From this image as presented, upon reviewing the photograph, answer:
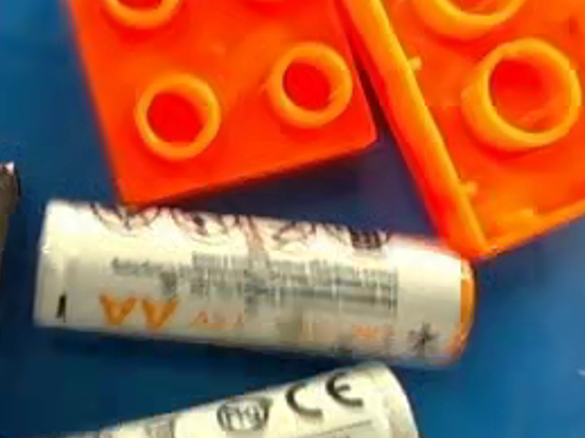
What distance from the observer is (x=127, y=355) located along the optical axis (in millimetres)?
111

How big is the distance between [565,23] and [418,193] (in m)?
0.028

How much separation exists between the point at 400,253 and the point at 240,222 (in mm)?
19

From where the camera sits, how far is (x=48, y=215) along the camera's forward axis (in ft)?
0.327

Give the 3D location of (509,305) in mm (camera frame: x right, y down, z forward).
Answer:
(29, 11, 124)

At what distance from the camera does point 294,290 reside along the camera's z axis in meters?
0.103

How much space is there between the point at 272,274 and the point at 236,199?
0.055 feet

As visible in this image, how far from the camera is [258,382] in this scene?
0.373ft

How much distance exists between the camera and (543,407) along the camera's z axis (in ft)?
0.403

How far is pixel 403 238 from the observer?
110 millimetres

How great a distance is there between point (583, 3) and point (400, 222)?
3.6 centimetres

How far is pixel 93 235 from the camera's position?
0.325 feet

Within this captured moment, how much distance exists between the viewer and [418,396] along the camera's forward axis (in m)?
0.119

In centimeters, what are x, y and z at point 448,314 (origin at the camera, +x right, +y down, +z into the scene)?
(1.8, 1.1, 10.7)

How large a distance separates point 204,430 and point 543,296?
5.1 cm

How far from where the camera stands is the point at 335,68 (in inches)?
4.22

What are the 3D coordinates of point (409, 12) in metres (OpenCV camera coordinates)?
(0.014, -0.026, 0.112)
